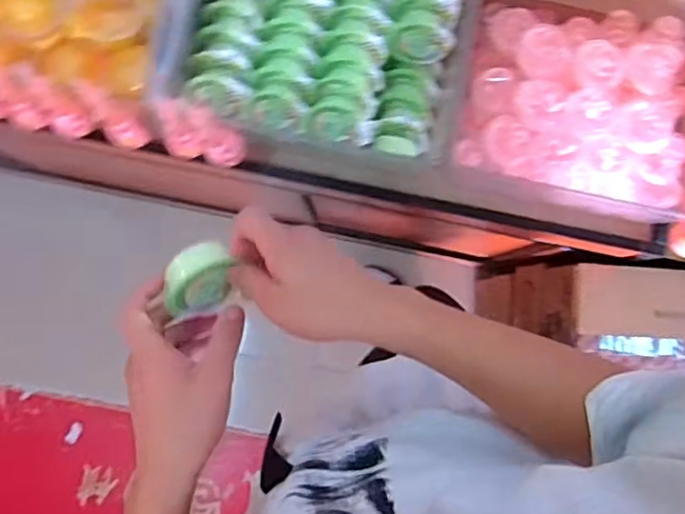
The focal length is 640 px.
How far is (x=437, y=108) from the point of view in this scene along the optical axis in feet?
2.469

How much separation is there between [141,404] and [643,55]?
1.975 ft

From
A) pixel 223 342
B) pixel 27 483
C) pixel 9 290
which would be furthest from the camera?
pixel 9 290

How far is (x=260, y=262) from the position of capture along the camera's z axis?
1.516ft

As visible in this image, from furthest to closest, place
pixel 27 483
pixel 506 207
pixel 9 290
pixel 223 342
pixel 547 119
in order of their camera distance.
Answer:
pixel 9 290 → pixel 27 483 → pixel 506 207 → pixel 547 119 → pixel 223 342

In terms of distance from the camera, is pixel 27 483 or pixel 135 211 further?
pixel 135 211

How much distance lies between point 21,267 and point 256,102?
1327 millimetres

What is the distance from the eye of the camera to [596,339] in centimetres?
85.7

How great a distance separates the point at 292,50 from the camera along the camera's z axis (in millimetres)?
694

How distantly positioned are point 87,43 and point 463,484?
0.585 m

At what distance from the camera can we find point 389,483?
0.409m

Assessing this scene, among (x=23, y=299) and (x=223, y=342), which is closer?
(x=223, y=342)

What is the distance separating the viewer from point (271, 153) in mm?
808

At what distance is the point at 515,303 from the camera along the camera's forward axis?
1.132m

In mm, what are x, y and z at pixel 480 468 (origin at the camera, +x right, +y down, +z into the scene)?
(85, 129, 392)

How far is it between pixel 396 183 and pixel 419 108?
114mm

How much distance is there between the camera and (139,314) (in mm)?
475

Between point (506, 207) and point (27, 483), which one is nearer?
point (506, 207)

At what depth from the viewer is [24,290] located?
1783mm

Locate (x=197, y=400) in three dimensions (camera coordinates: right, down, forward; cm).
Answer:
(-10.0, 9.9, 46.1)

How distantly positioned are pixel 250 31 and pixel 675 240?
0.540 meters

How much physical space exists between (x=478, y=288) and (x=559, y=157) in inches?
29.32

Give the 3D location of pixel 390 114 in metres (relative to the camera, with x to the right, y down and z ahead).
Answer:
(0.058, -0.172, 0.761)
